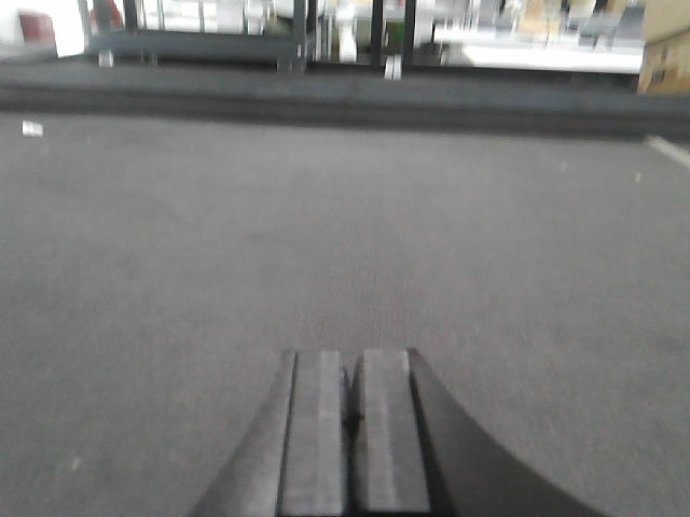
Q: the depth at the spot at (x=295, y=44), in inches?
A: 59 inches
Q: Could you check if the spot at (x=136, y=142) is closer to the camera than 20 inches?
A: No
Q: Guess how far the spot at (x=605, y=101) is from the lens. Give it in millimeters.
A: 855 millimeters
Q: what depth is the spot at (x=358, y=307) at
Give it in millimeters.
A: 426 millimeters
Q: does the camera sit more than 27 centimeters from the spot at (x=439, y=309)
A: Yes
